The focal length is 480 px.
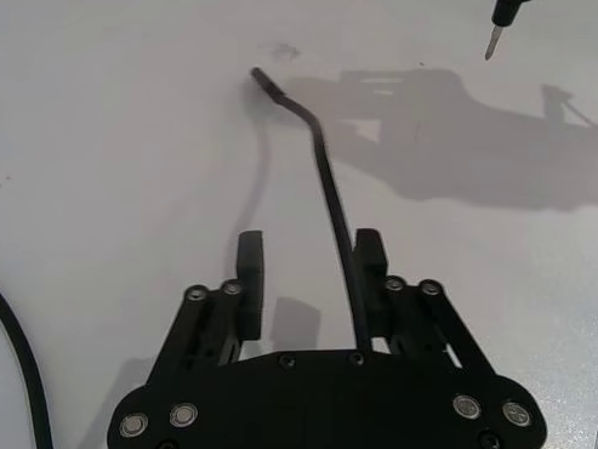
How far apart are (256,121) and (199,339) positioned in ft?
0.516

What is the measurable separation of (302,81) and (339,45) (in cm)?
4.5

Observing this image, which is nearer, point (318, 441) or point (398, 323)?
point (318, 441)

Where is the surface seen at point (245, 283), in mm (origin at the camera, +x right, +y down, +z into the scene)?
(-18, 19, 158)

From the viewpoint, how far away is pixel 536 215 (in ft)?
0.806

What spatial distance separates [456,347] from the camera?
0.433 feet

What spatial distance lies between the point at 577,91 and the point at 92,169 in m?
0.297

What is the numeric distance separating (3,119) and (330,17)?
0.215 metres

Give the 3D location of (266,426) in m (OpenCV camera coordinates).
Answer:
(-0.007, 0.042, 0.099)

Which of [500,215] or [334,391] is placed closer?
[334,391]

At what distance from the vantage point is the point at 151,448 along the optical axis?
9.6 cm

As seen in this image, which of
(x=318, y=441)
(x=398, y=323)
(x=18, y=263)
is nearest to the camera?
(x=318, y=441)

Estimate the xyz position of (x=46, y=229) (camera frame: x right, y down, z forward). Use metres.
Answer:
(-0.119, 0.003, 0.224)

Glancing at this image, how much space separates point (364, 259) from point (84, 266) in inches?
5.16

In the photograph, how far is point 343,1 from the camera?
0.342 metres

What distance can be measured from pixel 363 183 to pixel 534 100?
136 mm

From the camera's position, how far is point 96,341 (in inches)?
7.74

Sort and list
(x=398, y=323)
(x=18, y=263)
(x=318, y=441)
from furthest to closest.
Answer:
(x=18, y=263) > (x=398, y=323) > (x=318, y=441)

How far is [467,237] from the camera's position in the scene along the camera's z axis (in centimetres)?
23.5

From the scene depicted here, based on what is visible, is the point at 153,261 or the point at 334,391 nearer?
the point at 334,391

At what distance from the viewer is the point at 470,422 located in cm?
10.0

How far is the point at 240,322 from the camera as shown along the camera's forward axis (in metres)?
0.150

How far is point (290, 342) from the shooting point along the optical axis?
0.198 metres
